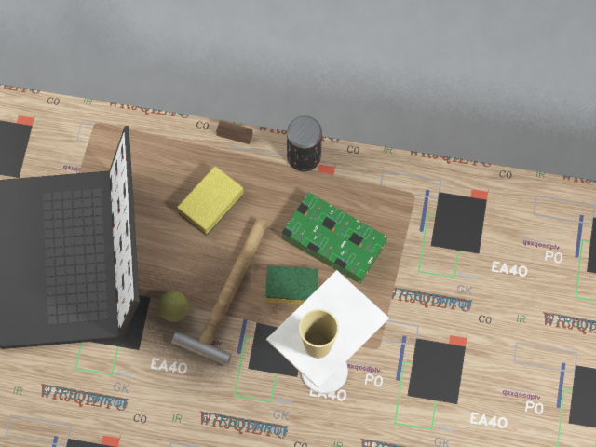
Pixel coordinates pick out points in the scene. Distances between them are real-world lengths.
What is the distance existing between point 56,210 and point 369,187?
0.60 m

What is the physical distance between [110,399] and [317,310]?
525 millimetres

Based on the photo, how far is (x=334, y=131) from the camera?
407.1 centimetres

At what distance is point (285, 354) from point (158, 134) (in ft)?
2.09

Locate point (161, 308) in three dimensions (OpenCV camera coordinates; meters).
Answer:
(-0.251, 0.157, 3.119)

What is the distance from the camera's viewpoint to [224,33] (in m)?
4.16

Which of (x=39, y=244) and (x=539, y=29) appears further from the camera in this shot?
(x=539, y=29)

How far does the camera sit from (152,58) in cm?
413.9

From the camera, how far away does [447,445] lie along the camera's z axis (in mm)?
3077

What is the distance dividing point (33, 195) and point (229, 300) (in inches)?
17.09

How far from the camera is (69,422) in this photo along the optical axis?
3088mm

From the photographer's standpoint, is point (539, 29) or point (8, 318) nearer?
point (8, 318)

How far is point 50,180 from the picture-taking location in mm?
3245

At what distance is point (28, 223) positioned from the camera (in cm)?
321.3

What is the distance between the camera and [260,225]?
3.20 meters

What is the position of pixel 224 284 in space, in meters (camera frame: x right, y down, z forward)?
(-0.137, 0.115, 3.184)

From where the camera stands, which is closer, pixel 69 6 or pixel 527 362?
pixel 527 362
